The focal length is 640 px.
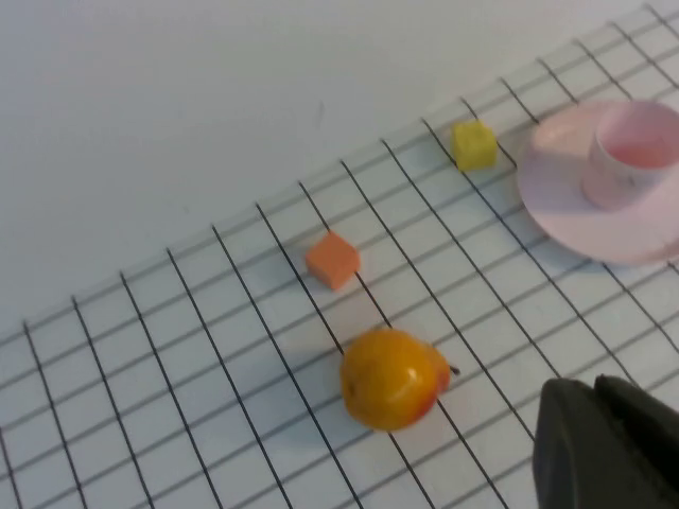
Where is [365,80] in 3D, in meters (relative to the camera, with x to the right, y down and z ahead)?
(0.021, -0.162, 0.580)

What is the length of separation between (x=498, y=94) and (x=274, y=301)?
31.6 centimetres

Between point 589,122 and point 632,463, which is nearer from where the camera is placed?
point 632,463

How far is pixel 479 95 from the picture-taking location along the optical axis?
67.0 cm

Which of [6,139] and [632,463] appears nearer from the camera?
[632,463]

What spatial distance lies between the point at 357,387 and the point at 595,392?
37.2cm

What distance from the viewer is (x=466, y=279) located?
0.573 metres

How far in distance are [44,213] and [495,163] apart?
404mm

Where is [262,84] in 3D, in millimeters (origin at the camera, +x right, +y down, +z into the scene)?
(-64, -142, 522)

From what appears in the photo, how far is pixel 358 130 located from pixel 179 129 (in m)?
0.186

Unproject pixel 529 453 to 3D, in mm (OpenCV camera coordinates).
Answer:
(144, 148, 498)

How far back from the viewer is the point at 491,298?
0.561m

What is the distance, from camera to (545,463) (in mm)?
110

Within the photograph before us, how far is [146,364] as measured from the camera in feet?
1.858

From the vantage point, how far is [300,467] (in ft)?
1.683

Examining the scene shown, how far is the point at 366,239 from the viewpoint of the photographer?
0.602 m

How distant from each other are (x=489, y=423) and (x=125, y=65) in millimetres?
380

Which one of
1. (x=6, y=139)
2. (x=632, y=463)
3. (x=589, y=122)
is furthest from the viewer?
(x=589, y=122)

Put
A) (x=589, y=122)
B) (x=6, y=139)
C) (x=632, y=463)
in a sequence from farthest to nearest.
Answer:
(x=589, y=122) → (x=6, y=139) → (x=632, y=463)

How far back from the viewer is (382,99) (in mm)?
612

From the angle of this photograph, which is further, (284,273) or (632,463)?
(284,273)

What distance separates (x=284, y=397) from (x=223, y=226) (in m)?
0.184

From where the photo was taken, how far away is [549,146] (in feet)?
2.041
